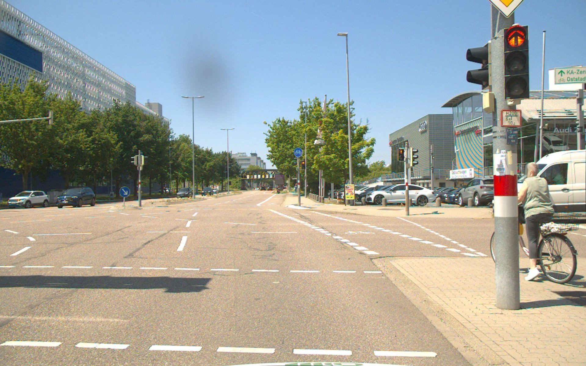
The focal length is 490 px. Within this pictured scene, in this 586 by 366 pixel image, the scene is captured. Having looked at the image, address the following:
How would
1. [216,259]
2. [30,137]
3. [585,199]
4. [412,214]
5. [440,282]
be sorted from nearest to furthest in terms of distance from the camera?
[440,282] < [216,259] < [585,199] < [412,214] < [30,137]

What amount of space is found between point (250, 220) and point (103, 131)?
63863 mm

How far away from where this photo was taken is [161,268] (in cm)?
850

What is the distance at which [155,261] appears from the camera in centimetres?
919

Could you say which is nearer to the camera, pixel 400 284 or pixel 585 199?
pixel 400 284

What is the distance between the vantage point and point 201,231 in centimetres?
1496

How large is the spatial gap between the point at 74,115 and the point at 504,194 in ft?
191

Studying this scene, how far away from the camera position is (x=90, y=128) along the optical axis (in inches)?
2616

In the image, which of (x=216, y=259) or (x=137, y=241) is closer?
(x=216, y=259)

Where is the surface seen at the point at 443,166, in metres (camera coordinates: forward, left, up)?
(75.55, -22.39, 1.94)

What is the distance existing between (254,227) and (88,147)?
56.0 metres

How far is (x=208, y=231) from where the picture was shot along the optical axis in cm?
1501

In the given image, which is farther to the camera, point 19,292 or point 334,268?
point 334,268

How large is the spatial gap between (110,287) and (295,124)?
59668mm

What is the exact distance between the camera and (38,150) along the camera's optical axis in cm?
5580

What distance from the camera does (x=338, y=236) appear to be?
13527 mm

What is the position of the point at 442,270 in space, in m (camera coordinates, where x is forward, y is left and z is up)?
(8.47, -2.49, -1.48)

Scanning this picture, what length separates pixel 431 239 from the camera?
13.0 metres

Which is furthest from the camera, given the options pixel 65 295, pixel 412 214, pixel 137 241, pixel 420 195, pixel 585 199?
pixel 420 195

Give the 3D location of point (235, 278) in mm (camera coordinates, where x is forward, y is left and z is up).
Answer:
(7761, 986, -1473)

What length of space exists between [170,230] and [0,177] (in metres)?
72.2

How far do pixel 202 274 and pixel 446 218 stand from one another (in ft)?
47.3

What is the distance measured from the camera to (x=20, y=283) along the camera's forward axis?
7288 mm
